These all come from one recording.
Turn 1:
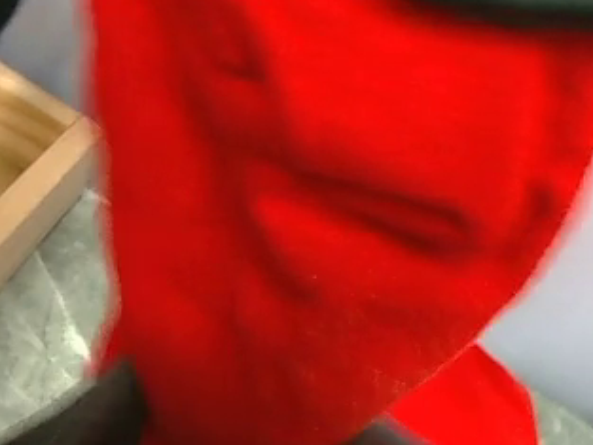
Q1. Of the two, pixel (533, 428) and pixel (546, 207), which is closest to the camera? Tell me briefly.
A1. Looks like pixel (546, 207).

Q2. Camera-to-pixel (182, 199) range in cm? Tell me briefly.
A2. About 10.8 centimeters.

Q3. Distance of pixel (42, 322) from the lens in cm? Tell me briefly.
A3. 37.2 centimeters from the camera.

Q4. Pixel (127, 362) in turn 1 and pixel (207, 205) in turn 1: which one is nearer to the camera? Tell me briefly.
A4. The closer one is pixel (207, 205) in turn 1.

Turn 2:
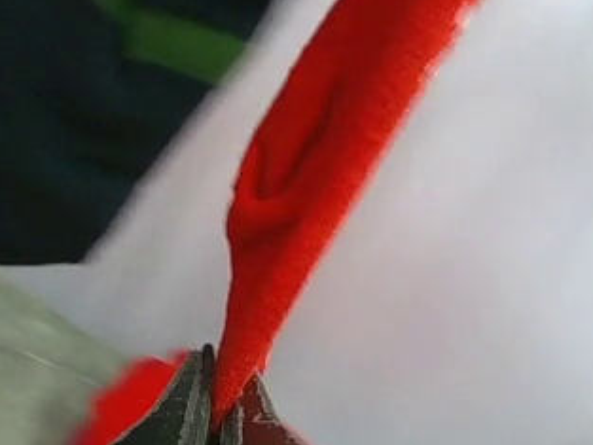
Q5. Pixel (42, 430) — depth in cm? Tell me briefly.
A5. I'd estimate 38.5 centimeters.

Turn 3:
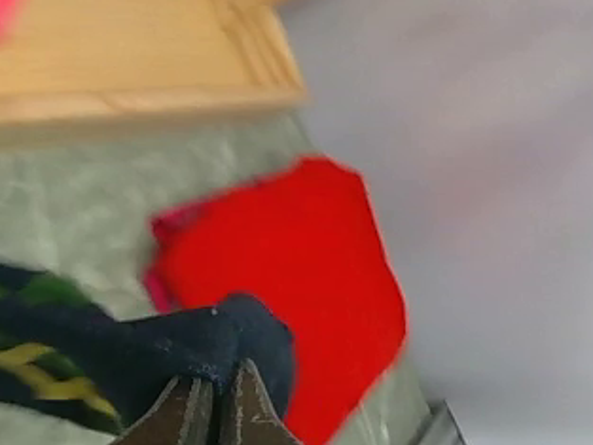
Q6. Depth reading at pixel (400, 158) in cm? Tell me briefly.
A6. Somewhere near 82.8 centimeters.

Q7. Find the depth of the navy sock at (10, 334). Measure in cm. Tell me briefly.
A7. 14.8 centimeters from the camera.

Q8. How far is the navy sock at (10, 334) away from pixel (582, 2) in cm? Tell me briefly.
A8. I'd say 69.0 centimeters.

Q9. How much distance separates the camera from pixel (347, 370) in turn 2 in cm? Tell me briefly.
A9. Depth: 51.8 centimeters.

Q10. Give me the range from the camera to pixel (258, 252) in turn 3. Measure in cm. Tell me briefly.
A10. 60.3 centimeters from the camera.

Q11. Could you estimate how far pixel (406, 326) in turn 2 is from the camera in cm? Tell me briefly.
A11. Approximately 50.7 centimeters.

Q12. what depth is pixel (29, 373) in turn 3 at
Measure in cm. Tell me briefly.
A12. Close to 15.4 centimeters.

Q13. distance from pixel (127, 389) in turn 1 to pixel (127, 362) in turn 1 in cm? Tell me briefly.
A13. I'd say 0.5 centimeters.

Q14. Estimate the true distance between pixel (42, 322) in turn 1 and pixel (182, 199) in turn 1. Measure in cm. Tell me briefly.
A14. Roughly 29.4 centimeters in a straight line.

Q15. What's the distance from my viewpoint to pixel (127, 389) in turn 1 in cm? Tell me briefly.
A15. It's about 12.4 centimeters away.

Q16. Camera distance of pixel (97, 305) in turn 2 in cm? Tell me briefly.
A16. About 48.9 centimeters from the camera.

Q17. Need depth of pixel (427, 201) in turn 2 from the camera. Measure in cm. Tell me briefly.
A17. Roughly 47.4 centimeters from the viewpoint.

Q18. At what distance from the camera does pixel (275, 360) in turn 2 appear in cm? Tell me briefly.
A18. The camera is 51.2 centimeters from pixel (275, 360) in turn 2.

